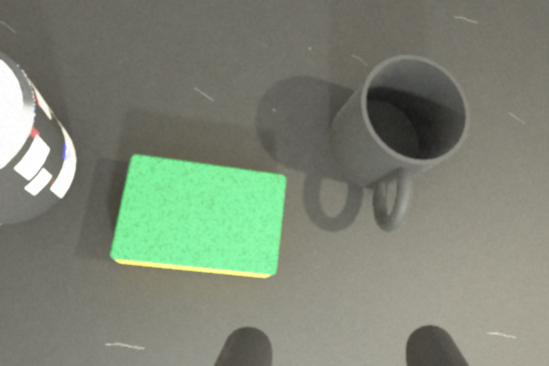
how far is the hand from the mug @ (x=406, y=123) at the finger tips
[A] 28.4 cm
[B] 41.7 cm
[A]
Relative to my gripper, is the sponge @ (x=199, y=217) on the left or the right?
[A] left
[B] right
[A]
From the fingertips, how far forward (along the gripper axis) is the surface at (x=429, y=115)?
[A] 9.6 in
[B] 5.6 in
[A]
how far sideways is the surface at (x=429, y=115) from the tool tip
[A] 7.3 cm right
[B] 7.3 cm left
[A]
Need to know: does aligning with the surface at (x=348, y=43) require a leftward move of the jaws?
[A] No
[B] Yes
[A]
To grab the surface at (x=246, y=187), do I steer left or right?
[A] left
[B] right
[A]
